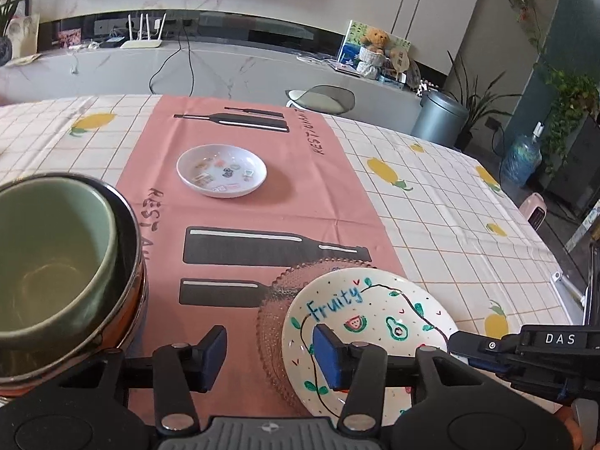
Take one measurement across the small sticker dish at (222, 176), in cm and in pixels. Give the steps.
Actual span ≈ 9.7 cm
Edges: (176, 166), (267, 175)
Span in the image = √((267 − 176)² + (175 − 166)²) = 91 px
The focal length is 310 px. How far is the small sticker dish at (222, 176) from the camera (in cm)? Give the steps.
Distance from the camera = focal length × actual span / span in the image = 310 × 9.7 / 91 = 33.0 cm
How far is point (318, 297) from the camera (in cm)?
21.6
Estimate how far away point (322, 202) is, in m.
0.332
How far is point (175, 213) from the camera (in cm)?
27.6
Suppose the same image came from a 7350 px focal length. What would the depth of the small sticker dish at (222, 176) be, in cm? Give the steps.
Distance from the camera = focal length × actual span / span in the image = 7350 × 9.7 / 91 = 783.5 cm
